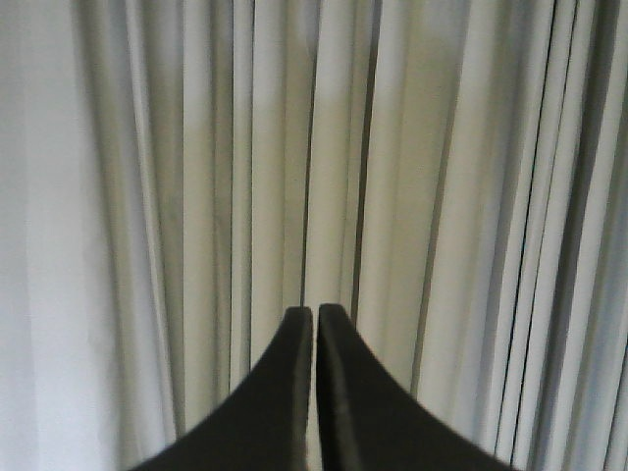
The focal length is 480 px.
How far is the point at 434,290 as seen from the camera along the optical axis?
3.292ft

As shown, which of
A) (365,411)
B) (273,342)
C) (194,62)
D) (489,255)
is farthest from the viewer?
(489,255)

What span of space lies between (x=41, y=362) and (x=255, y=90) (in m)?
0.639

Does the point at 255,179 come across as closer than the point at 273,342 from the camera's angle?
No

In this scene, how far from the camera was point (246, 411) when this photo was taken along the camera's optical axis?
73 mm

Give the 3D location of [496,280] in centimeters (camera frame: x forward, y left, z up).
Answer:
(103.2, -38.4, -12.7)

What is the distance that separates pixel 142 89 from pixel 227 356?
572 mm

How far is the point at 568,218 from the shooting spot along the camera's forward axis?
958 mm

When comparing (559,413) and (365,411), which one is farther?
(559,413)

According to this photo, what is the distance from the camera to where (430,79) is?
95.9 centimetres

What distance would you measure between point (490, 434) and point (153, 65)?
999mm

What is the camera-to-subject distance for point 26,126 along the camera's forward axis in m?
0.840

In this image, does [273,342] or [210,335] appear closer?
[273,342]

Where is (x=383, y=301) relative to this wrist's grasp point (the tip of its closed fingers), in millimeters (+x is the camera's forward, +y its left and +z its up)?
(880, -142, -139)

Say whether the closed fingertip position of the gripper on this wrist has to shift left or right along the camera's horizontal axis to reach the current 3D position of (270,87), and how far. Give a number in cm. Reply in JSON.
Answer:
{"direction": "left", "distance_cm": 7.9}

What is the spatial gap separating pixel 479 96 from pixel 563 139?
0.562 feet

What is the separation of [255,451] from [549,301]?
3.513ft

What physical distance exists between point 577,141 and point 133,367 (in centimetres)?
96.3

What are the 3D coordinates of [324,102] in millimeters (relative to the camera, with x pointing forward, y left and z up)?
(899, -19, 217)

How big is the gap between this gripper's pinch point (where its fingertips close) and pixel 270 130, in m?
0.801

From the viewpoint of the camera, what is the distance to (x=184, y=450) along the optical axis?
0.063 m

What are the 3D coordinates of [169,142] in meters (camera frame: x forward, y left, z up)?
(0.931, 0.277, 0.148)

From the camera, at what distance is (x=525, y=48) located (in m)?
0.892

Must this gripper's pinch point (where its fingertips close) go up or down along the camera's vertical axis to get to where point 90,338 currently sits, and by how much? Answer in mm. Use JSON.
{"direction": "down", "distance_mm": 186}

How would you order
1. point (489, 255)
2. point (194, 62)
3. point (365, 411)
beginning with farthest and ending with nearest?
point (489, 255), point (194, 62), point (365, 411)

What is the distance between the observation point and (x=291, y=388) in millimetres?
80

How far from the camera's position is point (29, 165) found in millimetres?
855
